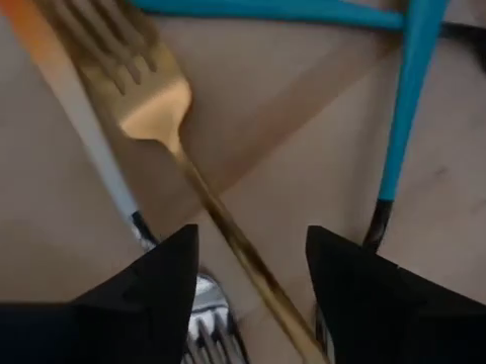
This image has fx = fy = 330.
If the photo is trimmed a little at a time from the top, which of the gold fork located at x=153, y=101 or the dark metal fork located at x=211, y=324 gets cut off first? The gold fork
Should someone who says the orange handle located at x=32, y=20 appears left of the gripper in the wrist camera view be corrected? No
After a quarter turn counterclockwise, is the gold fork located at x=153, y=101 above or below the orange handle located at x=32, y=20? Above
